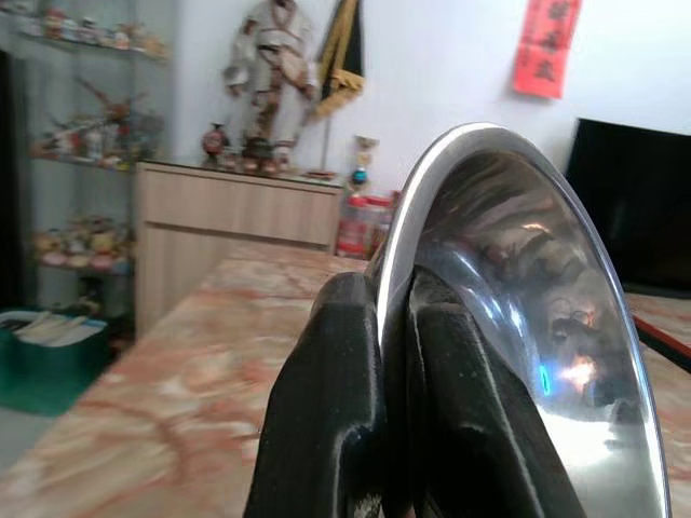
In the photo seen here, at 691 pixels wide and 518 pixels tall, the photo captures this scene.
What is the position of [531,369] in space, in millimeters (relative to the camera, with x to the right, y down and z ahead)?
(83, 52, 202)

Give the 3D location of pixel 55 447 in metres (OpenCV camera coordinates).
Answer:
(-0.253, 0.162, 0.373)

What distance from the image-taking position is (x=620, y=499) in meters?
0.178

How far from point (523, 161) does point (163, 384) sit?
461 mm

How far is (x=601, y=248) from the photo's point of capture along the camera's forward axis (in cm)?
19.6

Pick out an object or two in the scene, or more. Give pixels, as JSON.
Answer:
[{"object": "figurine", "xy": [276, 65]}]

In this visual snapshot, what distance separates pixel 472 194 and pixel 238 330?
551 mm

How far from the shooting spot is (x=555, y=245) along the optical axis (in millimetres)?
193

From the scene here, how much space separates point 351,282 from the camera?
8.3cm

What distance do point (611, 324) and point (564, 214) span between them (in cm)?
6.0

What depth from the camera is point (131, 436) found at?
39.9 cm

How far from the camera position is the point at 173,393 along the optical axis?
0.471 m

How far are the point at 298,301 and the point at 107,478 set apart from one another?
483mm

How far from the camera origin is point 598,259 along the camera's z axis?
196 millimetres

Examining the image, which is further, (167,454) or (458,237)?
(167,454)

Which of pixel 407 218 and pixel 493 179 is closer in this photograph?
pixel 407 218

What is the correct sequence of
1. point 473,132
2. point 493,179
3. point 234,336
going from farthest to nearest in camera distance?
point 234,336 → point 493,179 → point 473,132

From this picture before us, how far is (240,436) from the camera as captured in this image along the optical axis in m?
0.422
